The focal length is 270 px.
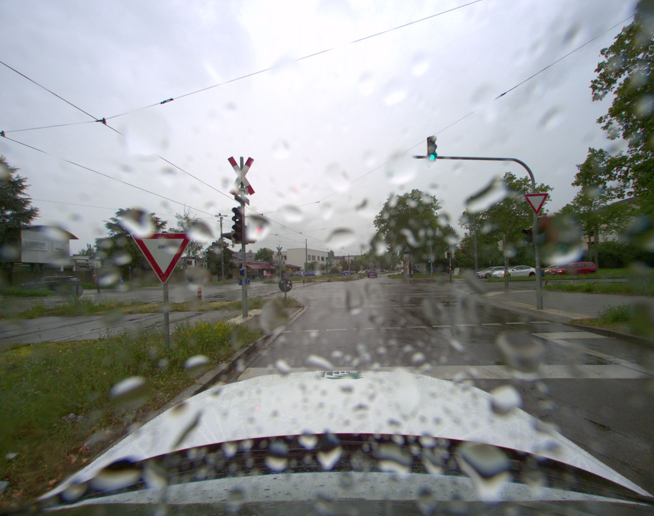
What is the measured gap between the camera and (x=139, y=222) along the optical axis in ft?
232

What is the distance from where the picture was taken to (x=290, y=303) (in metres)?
11.2

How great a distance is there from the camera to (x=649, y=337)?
16.5ft

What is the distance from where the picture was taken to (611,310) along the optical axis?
6375mm

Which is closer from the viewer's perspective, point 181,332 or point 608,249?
point 181,332

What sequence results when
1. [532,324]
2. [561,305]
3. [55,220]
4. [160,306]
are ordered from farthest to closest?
[160,306] > [561,305] > [532,324] > [55,220]

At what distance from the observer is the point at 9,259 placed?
132 feet

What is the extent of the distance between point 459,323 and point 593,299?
24.0 ft

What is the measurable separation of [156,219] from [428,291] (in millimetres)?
73233

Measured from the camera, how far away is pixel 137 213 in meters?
72.8

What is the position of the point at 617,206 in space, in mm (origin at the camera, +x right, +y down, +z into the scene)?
(37157, -6447, 33928)

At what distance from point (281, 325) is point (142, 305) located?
955 centimetres

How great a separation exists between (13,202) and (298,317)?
51635mm

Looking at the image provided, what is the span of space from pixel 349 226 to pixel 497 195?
26.4m

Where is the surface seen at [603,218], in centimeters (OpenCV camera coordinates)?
(3943, -558, 3785)

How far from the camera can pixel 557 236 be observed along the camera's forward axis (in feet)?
138

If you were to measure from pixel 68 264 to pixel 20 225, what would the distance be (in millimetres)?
12518

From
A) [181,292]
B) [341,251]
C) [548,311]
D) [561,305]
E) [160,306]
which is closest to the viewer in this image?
[548,311]

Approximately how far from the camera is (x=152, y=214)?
72.0 metres

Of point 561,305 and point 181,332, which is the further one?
point 561,305

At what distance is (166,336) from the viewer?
6.01m

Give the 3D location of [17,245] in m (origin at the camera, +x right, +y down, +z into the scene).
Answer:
(-44.08, -1.71, 40.55)

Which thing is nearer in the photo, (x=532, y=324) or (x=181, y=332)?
(x=181, y=332)
